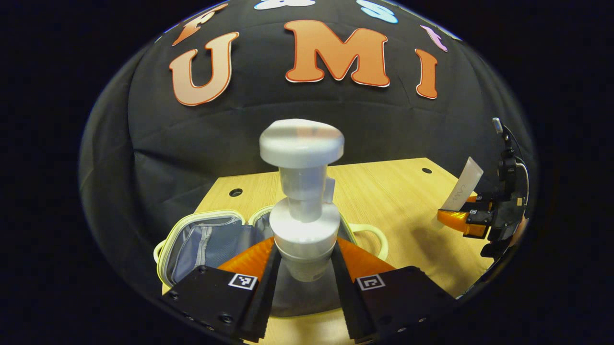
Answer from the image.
3D distance between pixel (318, 223) and pixel (245, 86) - 51.6 cm
camera depth of pixel (393, 127) - 56.9 cm
point-to-point distance pixel (424, 161)–pixel (266, 121) - 81.8 cm
pixel (318, 223) depth from viewpoint - 9.2 cm
